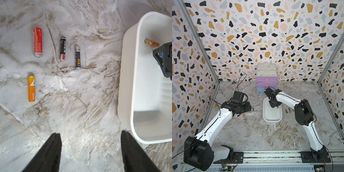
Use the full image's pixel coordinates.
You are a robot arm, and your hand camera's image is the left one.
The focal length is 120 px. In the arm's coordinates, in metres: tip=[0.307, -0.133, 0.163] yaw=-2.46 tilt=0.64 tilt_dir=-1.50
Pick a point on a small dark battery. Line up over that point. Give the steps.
Small dark battery: at (77, 57)
Spot straight below the gripper: (60, 101)
Error right in the picture ≈ 0.030 m
Error up in the picture ≈ 0.081 m
Picture right, in the arm's axes = (cos(yaw), sin(yaw)) = (cos(-2.46), sin(-2.46)) = (-0.777, -0.630)
Picture up, in the arm's axes = (-sin(yaw), cos(yaw)) = (0.630, -0.777)
Move = error right × picture right + error up × picture up = 0.030 × (-0.777, -0.630) + 0.081 × (0.630, -0.777) = (0.028, -0.082) m
Goal = tip + move = (0.307, -0.133) + (0.028, -0.082) = (0.335, -0.215) m
Length of the move = √(0.028² + (-0.082)²) = 0.087 m
Lined up before the move (within 0.02 m)? 0.087 ≥ 0.02, so no
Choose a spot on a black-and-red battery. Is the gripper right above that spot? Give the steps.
Black-and-red battery: at (62, 48)
Spot straight below the gripper: (60, 101)
Error right in the picture ≈ 0.000 m
Error up in the picture ≈ 0.095 m
Picture right, in the arm's axes = (cos(yaw), sin(yaw)) = (cos(-2.46), sin(-2.46)) = (-0.777, -0.630)
Picture up, in the arm's axes = (-sin(yaw), cos(yaw)) = (0.630, -0.777)
Move = error right × picture right + error up × picture up = 0.000 × (-0.777, -0.630) + 0.095 × (0.630, -0.777) = (0.060, -0.074) m
Goal = tip + move = (0.307, -0.133) + (0.060, -0.074) = (0.367, -0.207) m
Length of the move = √(0.060² + (-0.074)²) = 0.095 m
Lined up (within 0.02 m)? 0.095 ≥ 0.02, so no
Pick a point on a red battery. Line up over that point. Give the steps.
Red battery: at (37, 42)
Spot straight below the gripper: (60, 101)
Error right in the picture ≈ -0.043 m
Error up in the picture ≈ 0.102 m
Picture right, in the arm's axes = (cos(yaw), sin(yaw)) = (cos(-2.46), sin(-2.46)) = (-0.777, -0.630)
Picture up, in the arm's axes = (-sin(yaw), cos(yaw)) = (0.630, -0.777)
Move = error right × picture right + error up × picture up = -0.043 × (-0.777, -0.630) + 0.102 × (0.630, -0.777) = (0.098, -0.052) m
Goal = tip + move = (0.307, -0.133) + (0.098, -0.052) = (0.405, -0.185) m
Length of the move = √(0.098² + (-0.052)²) = 0.111 m
Lined up before the move (within 0.02 m)? 0.111 ≥ 0.02, so no
